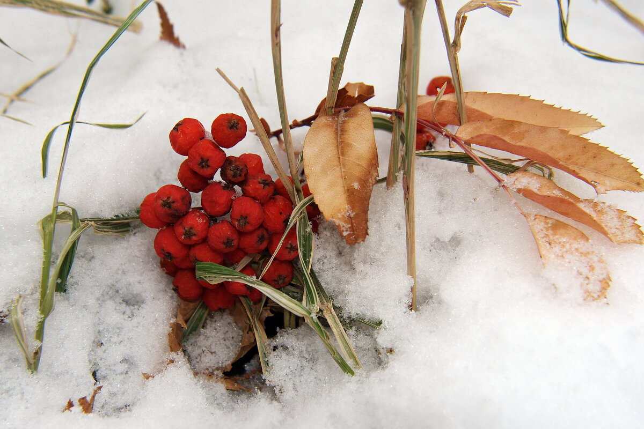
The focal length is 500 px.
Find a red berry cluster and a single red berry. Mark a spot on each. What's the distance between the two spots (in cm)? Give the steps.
Red berry cluster: at (221, 213), depth ≈ 12.0 cm
Single red berry: at (206, 157), depth ≈ 11.5 cm
Difference across the image ≈ 1.3 cm
Depth difference = 12.0 − 11.5 = 0.5 cm
Distance = √(difference across the image² + depth difference²) = √(1.3² + 0.5²) = 1.4 cm
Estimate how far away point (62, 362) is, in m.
0.125
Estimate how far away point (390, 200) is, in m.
0.134
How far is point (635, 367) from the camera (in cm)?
11.3
